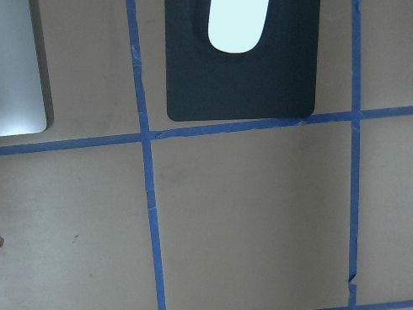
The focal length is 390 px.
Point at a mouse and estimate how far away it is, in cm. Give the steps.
Position in the image: (239, 23)
Endpoints: (208, 25), (264, 25)
Apparent size = 264 − 208 = 56 px
Real size ≈ 5.9 cm
Distance from the camera = focal length × real size ÷ apparent size = 390 × 5.9 ÷ 56 = 41.1 cm
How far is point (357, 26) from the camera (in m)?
0.419
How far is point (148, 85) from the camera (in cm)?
43.1
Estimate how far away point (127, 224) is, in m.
0.467
